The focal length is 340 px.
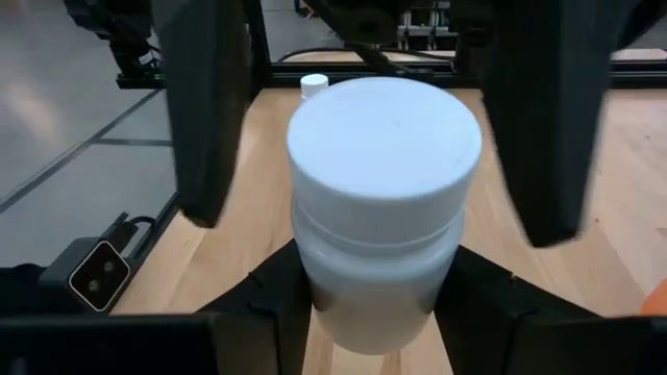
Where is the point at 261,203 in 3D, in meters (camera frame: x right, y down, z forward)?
(-0.078, 0.015, 0.358)

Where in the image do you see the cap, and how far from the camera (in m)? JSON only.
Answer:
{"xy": [384, 135], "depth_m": 0.059}

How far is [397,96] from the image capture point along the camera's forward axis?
2.61 inches

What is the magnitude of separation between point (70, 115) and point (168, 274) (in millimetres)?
2754

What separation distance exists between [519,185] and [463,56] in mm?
539

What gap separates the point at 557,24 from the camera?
62 millimetres

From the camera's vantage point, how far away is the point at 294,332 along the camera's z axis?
0.074 m

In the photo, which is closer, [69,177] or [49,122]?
[69,177]

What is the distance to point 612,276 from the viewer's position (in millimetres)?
269

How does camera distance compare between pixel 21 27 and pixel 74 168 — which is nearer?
pixel 74 168

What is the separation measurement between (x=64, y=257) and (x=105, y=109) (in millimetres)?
2667

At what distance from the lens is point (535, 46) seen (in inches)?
2.62

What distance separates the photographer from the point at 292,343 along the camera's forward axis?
7.2 centimetres

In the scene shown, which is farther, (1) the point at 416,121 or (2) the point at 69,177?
(2) the point at 69,177

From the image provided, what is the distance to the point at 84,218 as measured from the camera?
1517 millimetres

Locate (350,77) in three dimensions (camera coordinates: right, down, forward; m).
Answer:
(0.026, -0.187, 0.560)

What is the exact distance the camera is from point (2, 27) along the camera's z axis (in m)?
4.066

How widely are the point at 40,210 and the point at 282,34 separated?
8.308 ft
